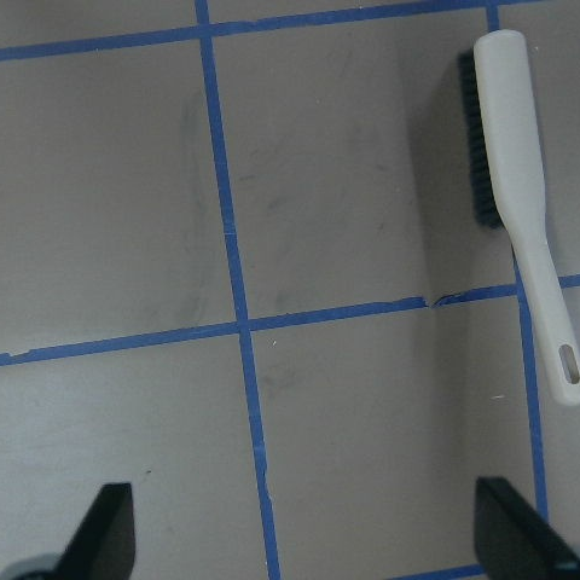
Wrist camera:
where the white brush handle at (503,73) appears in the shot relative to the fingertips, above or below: above
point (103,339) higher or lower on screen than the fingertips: higher
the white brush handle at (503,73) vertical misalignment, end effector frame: up: 20 cm
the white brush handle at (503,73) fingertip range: 38 cm
